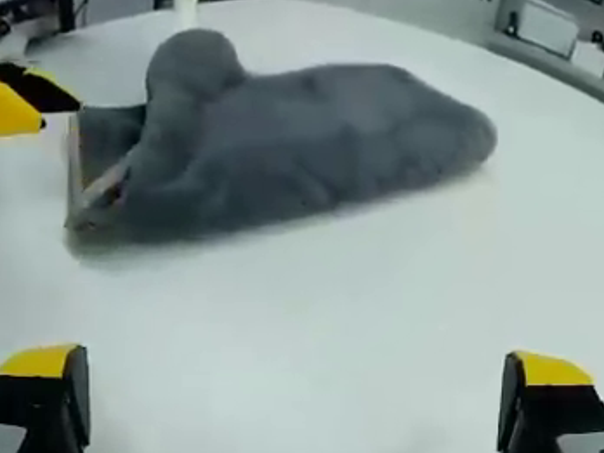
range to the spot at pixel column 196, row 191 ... 0.200 metres.
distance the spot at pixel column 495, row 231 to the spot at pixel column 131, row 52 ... 0.521 metres.
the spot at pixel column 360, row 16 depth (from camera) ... 0.901 metres.
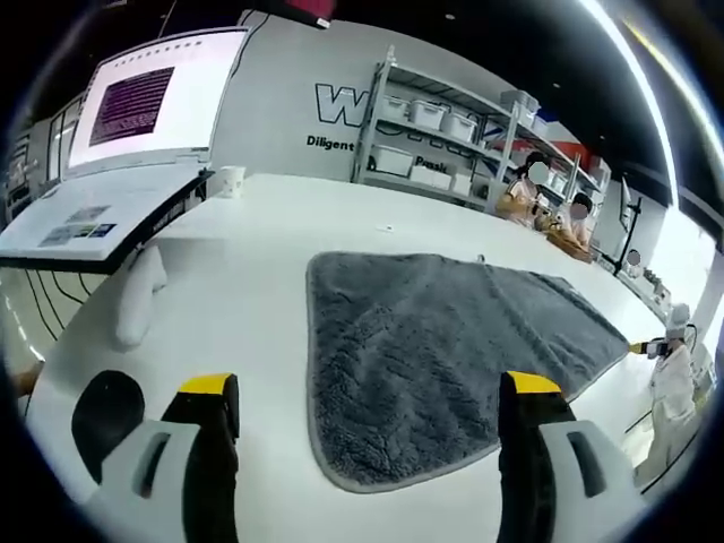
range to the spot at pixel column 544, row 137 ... 2.137 metres.
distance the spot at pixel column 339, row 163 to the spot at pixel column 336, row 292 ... 2.587 metres.
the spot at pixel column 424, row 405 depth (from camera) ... 0.169 metres.
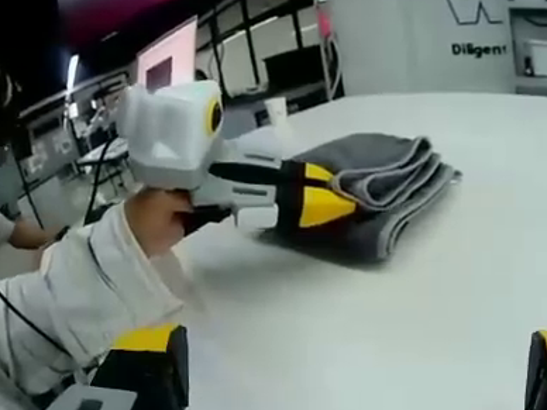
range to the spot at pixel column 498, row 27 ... 1.636 metres.
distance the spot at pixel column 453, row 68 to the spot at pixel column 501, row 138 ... 2.319 metres.
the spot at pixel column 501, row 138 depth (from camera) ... 0.415 metres.
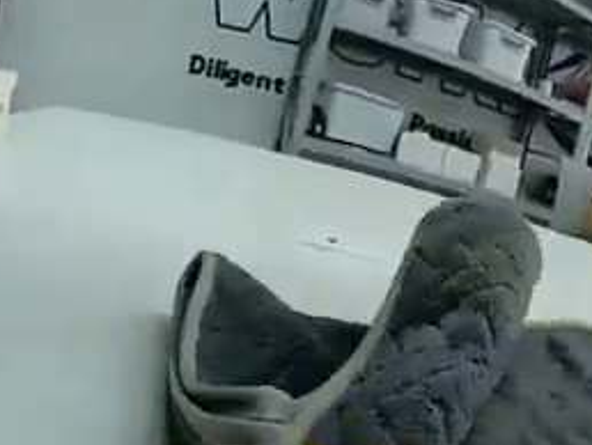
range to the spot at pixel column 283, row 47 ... 2.565 metres.
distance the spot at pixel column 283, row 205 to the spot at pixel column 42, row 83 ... 2.304 metres.
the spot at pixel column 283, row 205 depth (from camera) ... 0.548 metres.
